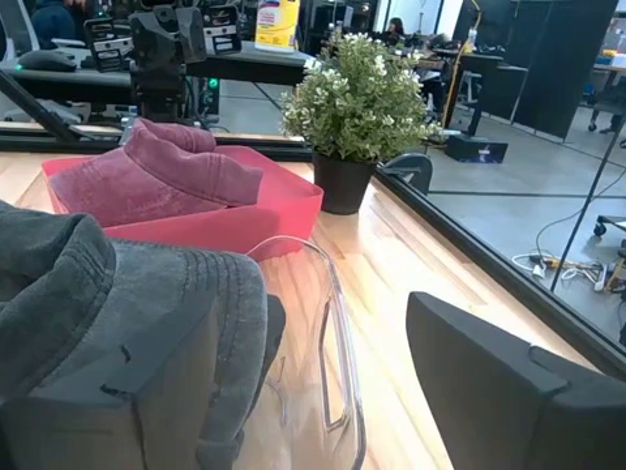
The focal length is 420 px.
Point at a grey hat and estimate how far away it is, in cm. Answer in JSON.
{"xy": [85, 287], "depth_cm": 18.4}
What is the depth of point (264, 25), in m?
1.104
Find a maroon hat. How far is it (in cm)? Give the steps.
Pixel: (148, 182)
Endpoints: (51, 185), (228, 158)
Apparent span = √((228 − 51)² + (185 − 158)²) = 179 px
Physical span ≈ 16.4 cm
Depth = focal length × physical span / apparent span = 420 × 16.4 / 179 = 38.5 cm
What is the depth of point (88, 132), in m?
0.728
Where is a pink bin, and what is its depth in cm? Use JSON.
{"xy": [230, 229], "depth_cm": 39.9}
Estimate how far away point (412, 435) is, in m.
0.275
